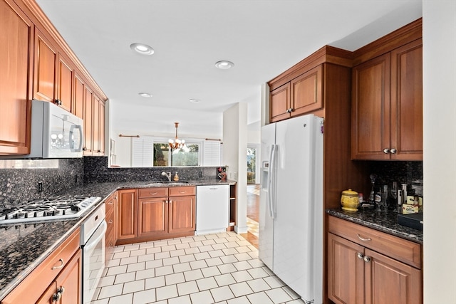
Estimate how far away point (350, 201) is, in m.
1.962
